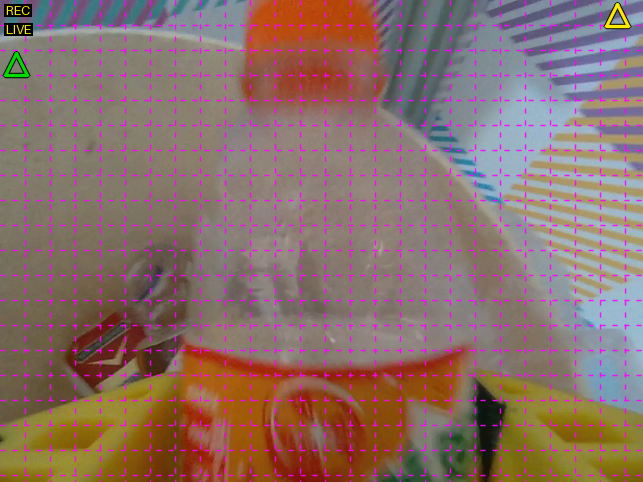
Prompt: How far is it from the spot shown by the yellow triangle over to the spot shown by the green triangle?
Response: 25.0 cm

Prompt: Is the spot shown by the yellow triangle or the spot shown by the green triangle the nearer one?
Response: the spot shown by the green triangle

